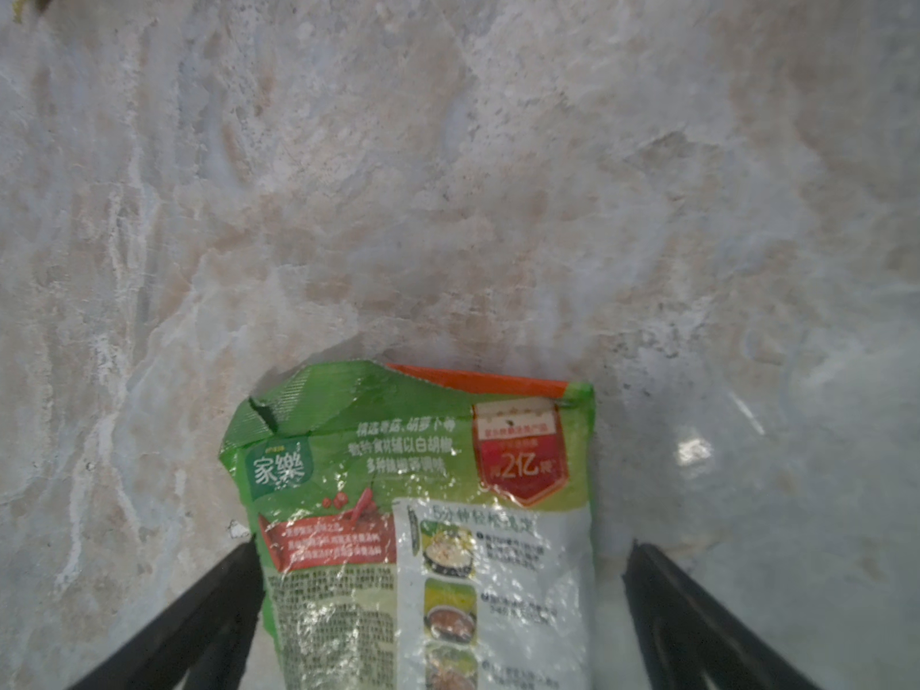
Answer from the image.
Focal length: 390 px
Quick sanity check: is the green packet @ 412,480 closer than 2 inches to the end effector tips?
yes

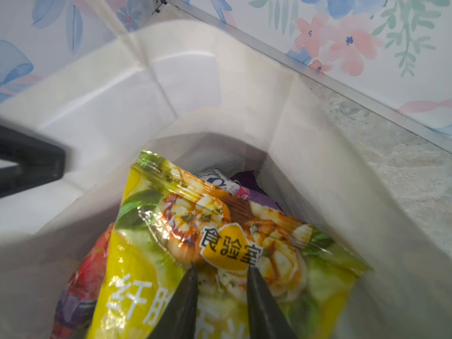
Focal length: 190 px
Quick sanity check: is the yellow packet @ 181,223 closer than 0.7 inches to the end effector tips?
no

